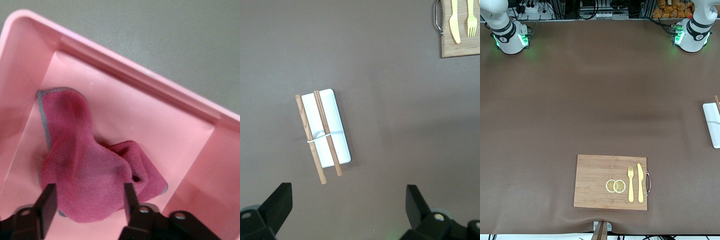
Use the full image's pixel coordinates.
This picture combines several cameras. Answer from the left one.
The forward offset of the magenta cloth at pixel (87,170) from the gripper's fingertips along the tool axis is 49 mm.
